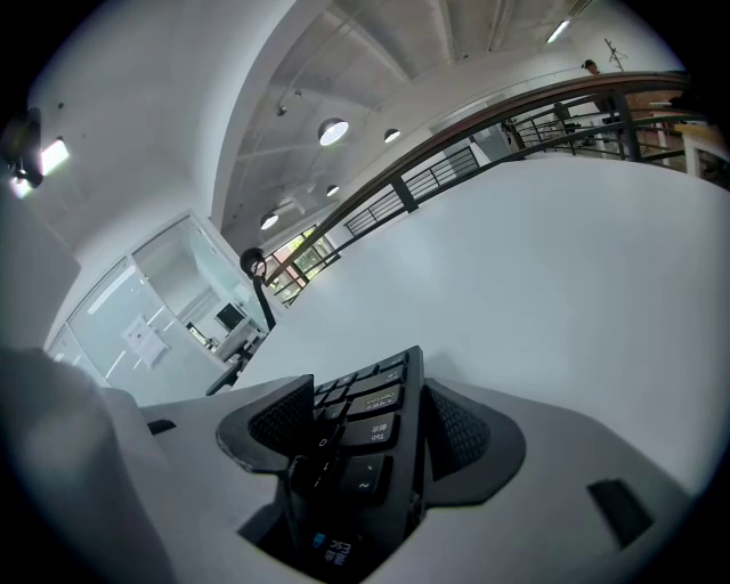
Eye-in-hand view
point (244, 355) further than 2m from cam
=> nope
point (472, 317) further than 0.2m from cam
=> nope
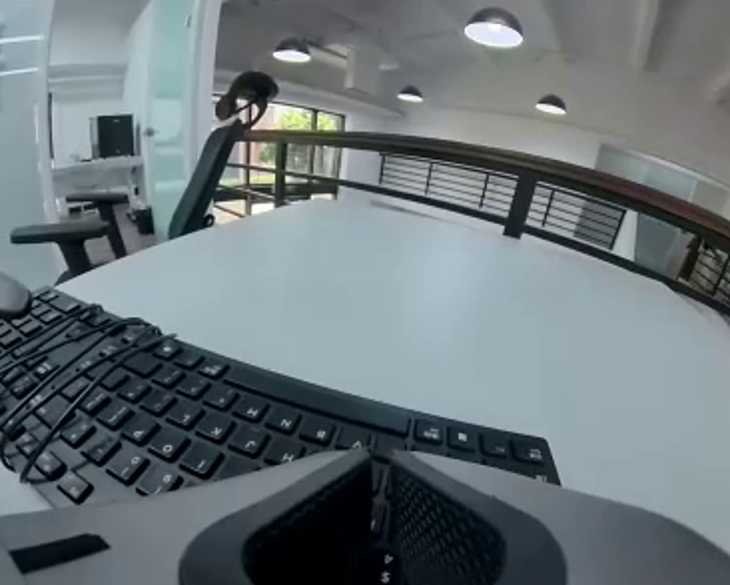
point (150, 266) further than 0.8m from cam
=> nope
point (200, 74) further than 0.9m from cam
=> yep
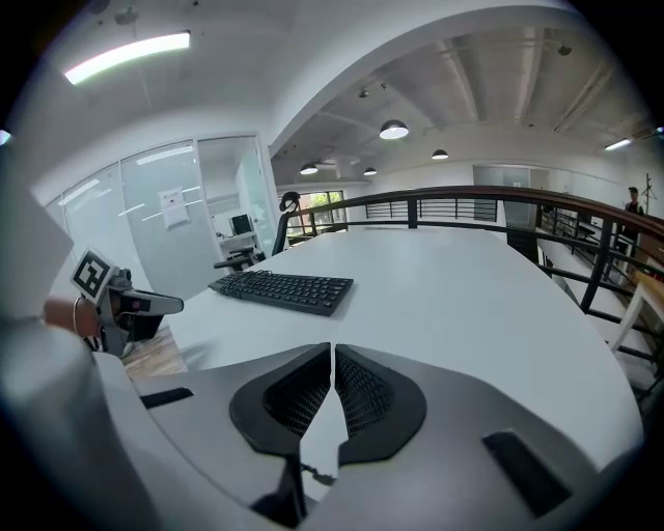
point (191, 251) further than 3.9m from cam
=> nope
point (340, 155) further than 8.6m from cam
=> nope
